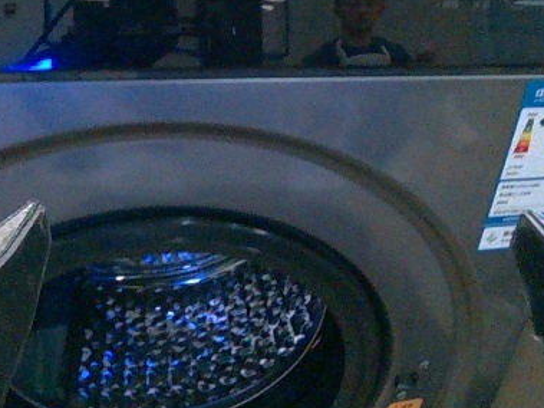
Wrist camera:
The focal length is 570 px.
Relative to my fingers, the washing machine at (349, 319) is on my right.
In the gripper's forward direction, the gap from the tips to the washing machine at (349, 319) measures 21.4 cm.
